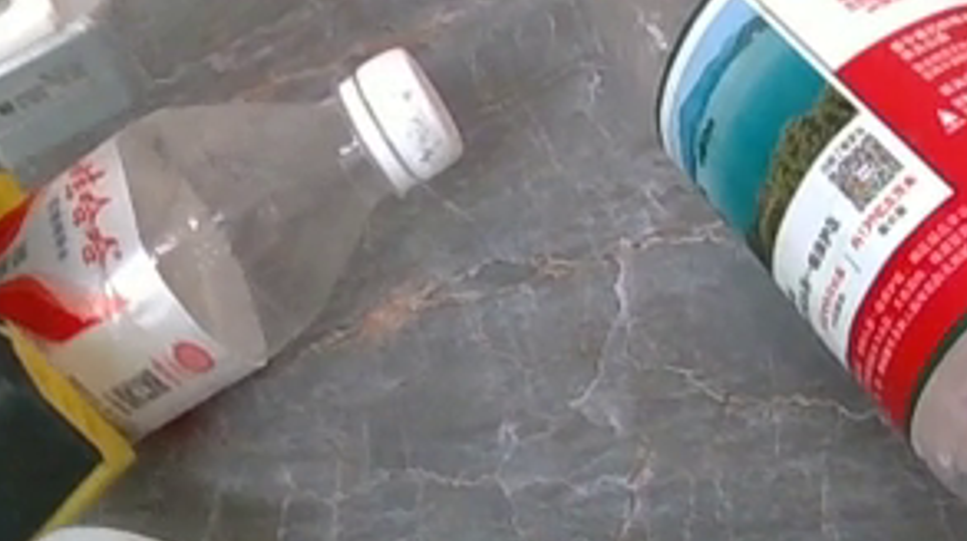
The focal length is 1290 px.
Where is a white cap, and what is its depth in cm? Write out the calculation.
Pixel: (404, 123)
Opposite edges: (363, 141), (439, 96)
Span in the image = √((439 − 363)² + (141 − 96)²) = 88 px
Real span ≈ 2.1 cm
Distance from the camera = focal length × real span / span in the image = 1290 × 2.1 / 88 = 30.8 cm
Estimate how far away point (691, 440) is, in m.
0.27
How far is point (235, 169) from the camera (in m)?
0.30
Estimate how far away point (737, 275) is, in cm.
28.5
